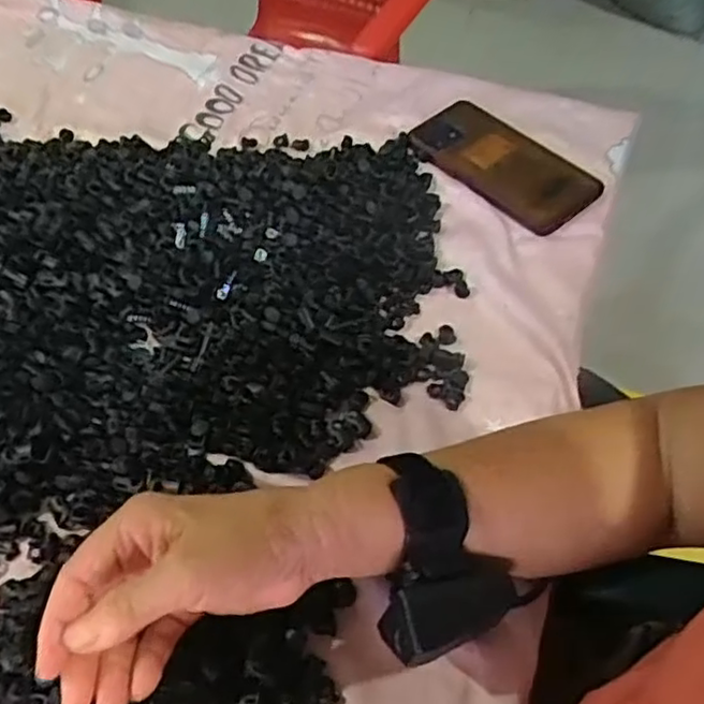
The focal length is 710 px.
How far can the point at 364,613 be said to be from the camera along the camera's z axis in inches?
15.74

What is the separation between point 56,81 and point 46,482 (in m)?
0.475

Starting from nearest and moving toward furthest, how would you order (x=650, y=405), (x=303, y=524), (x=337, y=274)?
(x=303, y=524) → (x=650, y=405) → (x=337, y=274)

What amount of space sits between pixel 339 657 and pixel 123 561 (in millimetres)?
132

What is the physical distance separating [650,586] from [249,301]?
322 millimetres

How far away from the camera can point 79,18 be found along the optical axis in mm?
789

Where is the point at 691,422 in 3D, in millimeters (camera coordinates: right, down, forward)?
(190, 39, 397)

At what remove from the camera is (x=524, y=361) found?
493 millimetres

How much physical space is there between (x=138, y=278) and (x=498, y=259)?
0.885 feet

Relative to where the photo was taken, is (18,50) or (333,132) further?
(18,50)

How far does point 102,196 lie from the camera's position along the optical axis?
551 mm

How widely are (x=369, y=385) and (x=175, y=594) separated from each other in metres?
0.216

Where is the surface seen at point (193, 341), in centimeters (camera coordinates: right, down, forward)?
(-11.3, -0.7, 50.7)

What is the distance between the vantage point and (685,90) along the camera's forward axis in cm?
127.3

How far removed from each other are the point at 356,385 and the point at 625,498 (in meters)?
0.190

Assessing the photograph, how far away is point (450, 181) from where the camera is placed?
59.5cm

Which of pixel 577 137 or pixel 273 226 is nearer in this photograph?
pixel 273 226

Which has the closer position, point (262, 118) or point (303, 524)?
point (303, 524)

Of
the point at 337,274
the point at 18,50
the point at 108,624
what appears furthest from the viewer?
the point at 18,50

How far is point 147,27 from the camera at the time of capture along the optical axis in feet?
2.539

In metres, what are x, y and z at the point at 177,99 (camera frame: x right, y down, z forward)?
(-0.170, -0.247, 0.691)

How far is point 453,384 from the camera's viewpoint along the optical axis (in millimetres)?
480

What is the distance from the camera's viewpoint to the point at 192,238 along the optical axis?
1.765 ft
